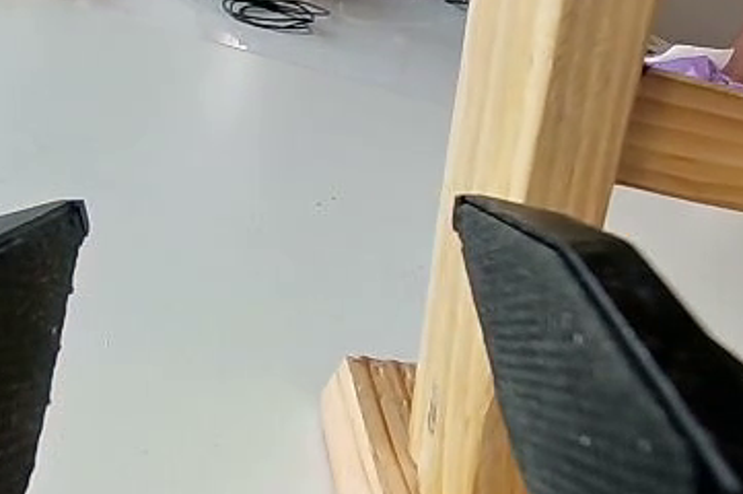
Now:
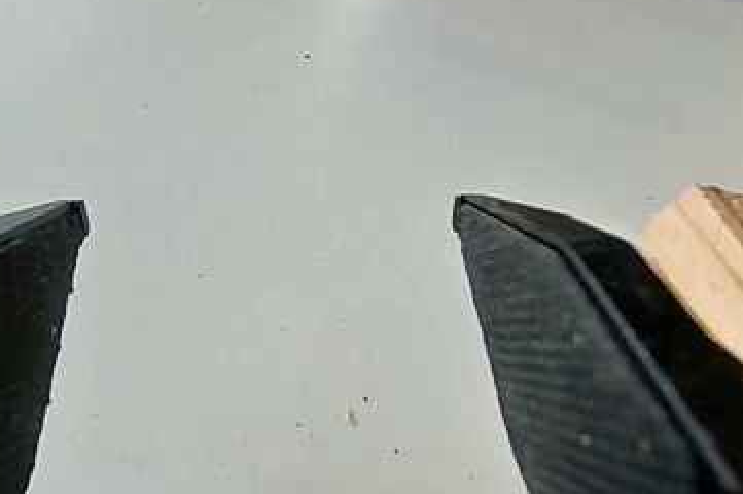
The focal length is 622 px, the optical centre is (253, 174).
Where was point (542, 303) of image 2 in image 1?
on the gripper
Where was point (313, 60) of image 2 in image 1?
hidden
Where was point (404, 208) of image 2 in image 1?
out of view
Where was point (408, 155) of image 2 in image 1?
[95, 414]
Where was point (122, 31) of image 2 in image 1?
out of view
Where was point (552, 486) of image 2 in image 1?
on the gripper
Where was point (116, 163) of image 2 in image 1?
out of view
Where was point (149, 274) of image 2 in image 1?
out of view
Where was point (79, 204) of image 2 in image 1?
on the gripper
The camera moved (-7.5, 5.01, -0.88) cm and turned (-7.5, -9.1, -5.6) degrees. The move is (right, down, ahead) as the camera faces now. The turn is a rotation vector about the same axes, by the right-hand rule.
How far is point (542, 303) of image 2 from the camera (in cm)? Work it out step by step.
Same point in image 1: it moves with the camera, so can't triangulate
Depth by eye ≈ 7.2 cm
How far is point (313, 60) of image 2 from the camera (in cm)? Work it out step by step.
Same point in image 1: hidden, so can't triangulate
Depth by eye ≈ 25.0 cm
